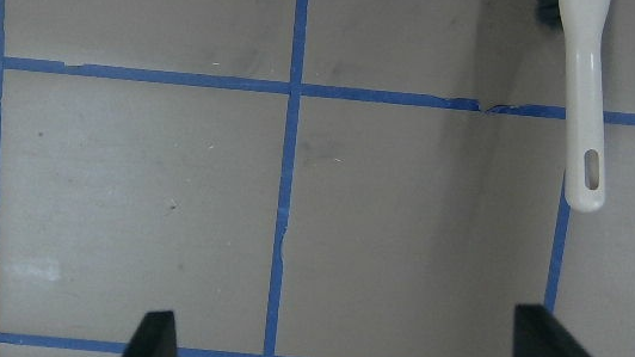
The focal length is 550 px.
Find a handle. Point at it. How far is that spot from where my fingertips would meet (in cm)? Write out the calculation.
Where the fingertips would meet: at (340, 320), depth ≈ 16.0 cm
Handle: at (585, 173), depth ≈ 37.5 cm
Ahead = object depth − fingertip depth = 37.5 − 16.0 = 21.5 cm
Right of the fingertips ≈ 18.2 cm
Down from the fingertips ≈ -2.2 cm
Straight-line distance = √(ahead² + right² + down²) = √(21.5² + 18.2² + (-2.2)²) = 28.3 cm
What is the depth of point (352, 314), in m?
0.482
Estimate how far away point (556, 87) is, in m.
0.458
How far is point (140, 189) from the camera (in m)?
0.465
